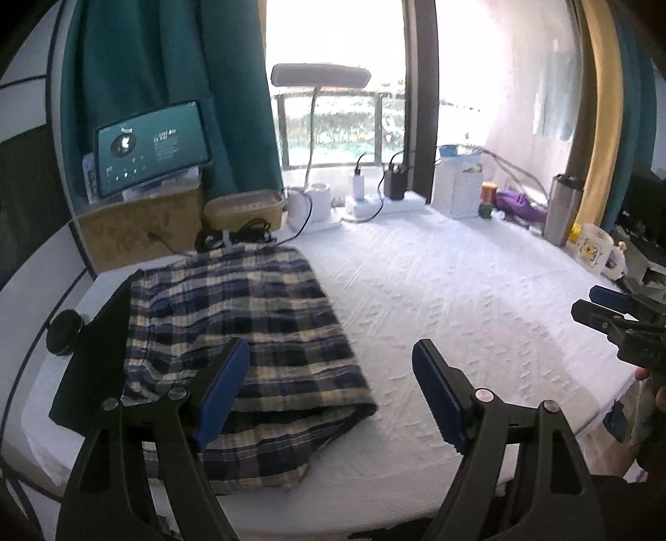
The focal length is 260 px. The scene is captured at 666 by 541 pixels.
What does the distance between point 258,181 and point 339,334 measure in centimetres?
41.2

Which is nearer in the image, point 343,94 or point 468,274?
point 468,274

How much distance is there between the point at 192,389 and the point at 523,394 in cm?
29.6

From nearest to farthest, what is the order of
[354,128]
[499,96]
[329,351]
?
[329,351] < [354,128] < [499,96]

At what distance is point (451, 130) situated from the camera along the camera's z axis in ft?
6.051

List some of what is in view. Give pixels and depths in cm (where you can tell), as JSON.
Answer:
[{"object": "white basket", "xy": [458, 187], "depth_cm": 49.8}, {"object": "desk lamp", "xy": [321, 77], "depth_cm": 28.9}, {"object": "white textured tabletop", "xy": [458, 312], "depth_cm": 30.4}, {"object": "steel tumbler", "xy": [562, 208]}, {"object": "cardboard box", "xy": [142, 229], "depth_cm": 37.2}, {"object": "power strip", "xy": [388, 207], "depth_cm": 55.6}]

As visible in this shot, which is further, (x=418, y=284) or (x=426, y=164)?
(x=426, y=164)

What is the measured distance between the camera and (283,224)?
1.714 ft

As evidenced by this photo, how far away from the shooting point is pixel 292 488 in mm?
149

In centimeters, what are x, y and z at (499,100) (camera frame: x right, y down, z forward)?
(144.0, -149.5, 143.9)

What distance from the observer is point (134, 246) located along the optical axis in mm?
383

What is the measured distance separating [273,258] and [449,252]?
0.995ft

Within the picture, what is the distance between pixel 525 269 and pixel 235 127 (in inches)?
24.83

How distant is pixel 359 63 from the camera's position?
463 millimetres

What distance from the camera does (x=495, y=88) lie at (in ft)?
4.585

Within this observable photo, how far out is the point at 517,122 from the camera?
4.522ft

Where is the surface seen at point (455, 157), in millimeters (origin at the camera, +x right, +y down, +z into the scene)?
(273, -257, 470)

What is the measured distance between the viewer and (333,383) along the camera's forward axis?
20.6cm
